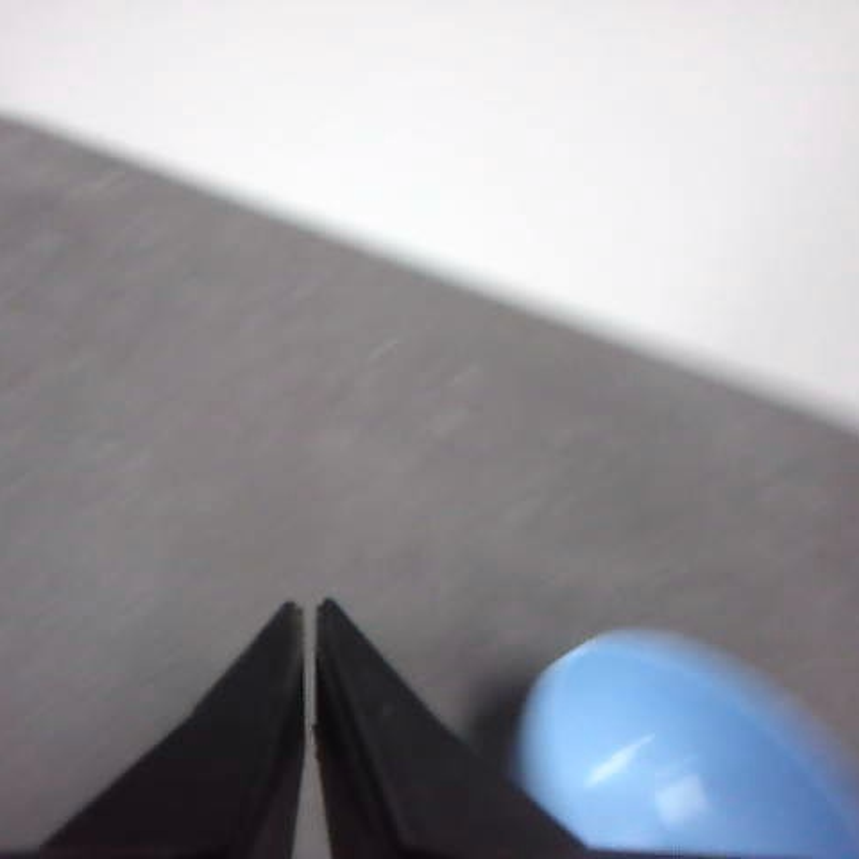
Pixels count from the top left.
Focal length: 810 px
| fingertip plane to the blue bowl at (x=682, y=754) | 150 mm |
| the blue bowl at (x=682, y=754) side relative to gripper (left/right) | right |
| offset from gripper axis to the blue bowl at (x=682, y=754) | 145 mm right; 160 mm down |
